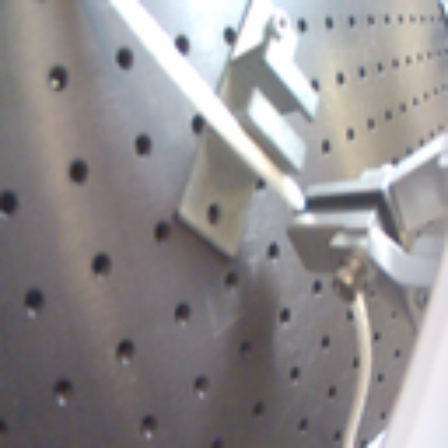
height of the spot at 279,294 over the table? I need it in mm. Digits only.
0

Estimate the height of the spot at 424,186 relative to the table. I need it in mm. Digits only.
72

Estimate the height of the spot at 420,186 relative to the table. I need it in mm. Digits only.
70

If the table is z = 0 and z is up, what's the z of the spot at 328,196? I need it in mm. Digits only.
36

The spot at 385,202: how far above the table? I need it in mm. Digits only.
60

